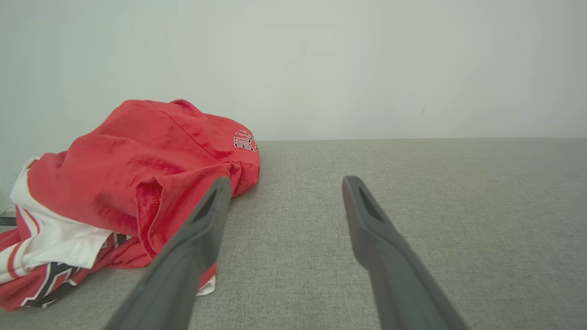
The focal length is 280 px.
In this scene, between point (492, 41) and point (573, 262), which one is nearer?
point (573, 262)

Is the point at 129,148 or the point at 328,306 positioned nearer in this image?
the point at 328,306

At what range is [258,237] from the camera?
10.41 inches

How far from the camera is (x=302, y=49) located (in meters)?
0.578

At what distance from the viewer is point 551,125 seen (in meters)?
0.635

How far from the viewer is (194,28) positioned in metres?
0.562

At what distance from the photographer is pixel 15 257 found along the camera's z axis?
0.601 feet

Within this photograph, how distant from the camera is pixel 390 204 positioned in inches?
11.69

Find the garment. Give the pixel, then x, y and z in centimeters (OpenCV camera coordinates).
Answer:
(135, 170), at (-12.7, 0.5, 21.6)

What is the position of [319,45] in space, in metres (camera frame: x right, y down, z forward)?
(0.055, -0.245, 0.573)

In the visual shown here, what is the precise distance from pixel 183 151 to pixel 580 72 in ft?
2.656

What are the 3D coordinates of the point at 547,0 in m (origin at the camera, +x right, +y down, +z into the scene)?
(0.491, -0.318, 0.527)

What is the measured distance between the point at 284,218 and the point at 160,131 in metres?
0.156

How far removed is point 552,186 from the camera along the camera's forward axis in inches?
12.49

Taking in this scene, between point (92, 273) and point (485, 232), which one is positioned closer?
point (92, 273)

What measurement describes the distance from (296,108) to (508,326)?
0.527m

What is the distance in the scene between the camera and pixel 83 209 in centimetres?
20.4

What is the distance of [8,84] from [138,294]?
0.876m
